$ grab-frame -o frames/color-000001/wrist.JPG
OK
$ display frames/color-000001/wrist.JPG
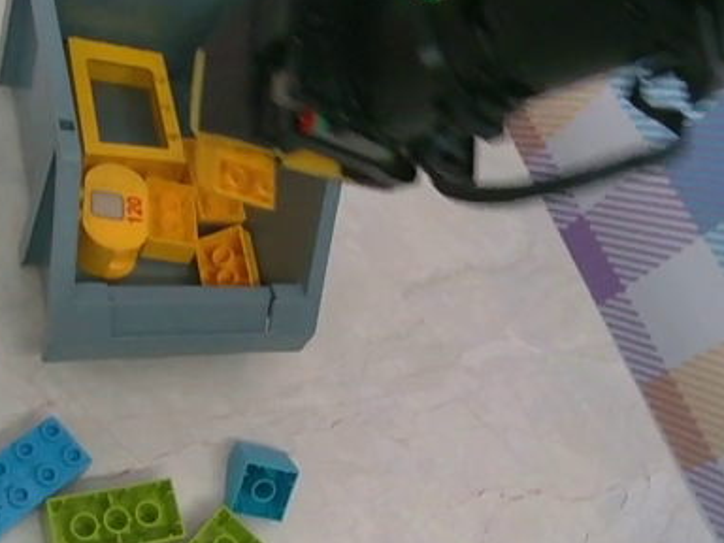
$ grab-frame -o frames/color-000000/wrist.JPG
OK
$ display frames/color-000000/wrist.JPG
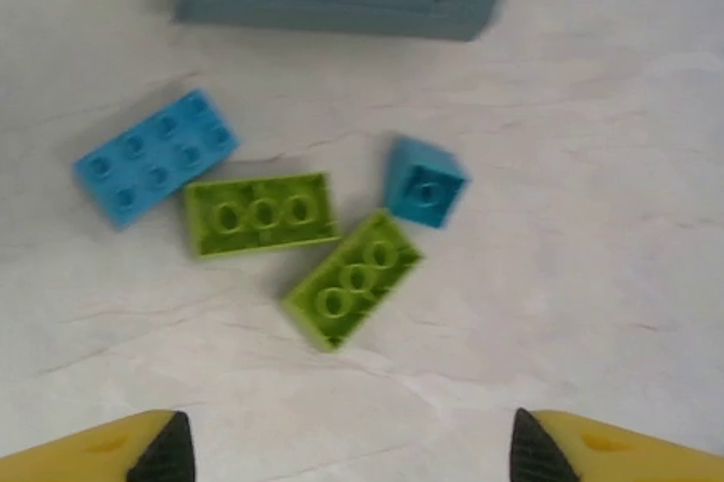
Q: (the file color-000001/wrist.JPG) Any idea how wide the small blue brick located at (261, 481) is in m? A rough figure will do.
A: 0.04 m
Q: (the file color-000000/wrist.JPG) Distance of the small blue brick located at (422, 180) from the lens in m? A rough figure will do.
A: 0.31 m
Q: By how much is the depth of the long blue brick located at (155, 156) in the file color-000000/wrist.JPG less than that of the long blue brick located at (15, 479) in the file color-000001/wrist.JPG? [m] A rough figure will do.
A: 0.08 m
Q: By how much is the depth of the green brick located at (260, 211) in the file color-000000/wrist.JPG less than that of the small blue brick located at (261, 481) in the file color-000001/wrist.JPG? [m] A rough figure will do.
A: 0.12 m
